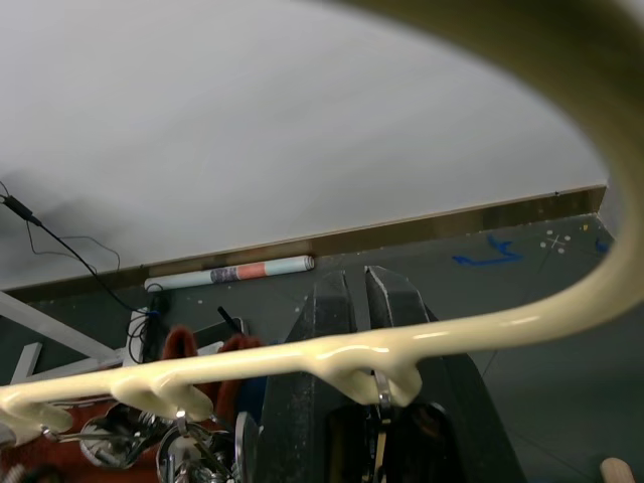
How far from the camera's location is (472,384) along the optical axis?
65mm

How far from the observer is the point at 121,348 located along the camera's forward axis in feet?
3.841

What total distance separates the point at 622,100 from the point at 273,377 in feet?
0.311

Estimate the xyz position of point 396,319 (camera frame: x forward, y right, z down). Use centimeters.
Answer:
(7.1, 1.4, 1.5)

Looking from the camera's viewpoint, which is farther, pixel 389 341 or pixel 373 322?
pixel 373 322

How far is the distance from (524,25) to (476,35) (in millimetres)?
18

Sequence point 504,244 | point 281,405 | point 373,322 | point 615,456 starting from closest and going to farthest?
point 281,405
point 373,322
point 615,456
point 504,244

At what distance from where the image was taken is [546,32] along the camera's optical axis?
0.305ft

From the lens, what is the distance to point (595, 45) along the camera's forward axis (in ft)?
0.289

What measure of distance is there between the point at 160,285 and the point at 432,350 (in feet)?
4.486

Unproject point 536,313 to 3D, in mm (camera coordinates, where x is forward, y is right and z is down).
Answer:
(68, 37, 13)

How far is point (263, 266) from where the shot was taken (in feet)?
4.022

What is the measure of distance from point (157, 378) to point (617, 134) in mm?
108

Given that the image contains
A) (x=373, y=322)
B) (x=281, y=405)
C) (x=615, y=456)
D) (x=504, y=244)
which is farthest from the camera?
(x=504, y=244)

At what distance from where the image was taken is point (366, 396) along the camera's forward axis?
0.061m

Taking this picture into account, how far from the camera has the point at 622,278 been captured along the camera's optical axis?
6.2 cm

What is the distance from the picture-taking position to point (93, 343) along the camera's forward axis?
1097 millimetres

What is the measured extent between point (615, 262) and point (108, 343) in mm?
1449

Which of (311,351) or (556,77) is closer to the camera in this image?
(311,351)

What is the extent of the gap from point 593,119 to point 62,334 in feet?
3.936

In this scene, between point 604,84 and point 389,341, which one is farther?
point 604,84

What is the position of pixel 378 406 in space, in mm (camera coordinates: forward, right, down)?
(62, 9, 26)

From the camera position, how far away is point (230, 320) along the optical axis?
998 mm
